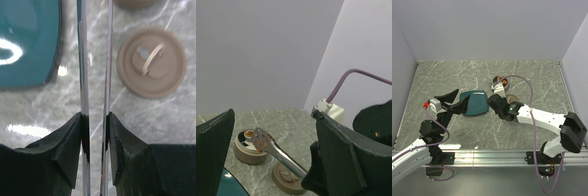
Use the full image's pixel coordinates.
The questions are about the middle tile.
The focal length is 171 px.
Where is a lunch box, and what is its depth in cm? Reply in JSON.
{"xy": [245, 154], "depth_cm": 49.5}
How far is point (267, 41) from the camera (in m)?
0.720
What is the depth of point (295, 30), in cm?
78.0
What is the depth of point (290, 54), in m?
0.824
